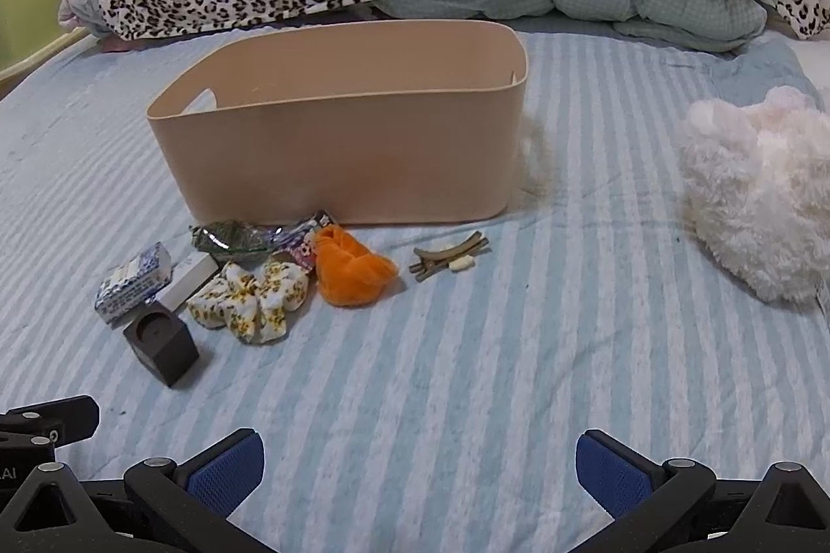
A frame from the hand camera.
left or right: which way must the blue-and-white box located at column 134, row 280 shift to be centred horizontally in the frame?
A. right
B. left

A. right

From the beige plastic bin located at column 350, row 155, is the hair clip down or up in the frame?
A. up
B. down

B. down

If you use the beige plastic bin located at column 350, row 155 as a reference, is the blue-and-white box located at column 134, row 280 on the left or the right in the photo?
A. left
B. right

A. left

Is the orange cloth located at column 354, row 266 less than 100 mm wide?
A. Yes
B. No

A. Yes

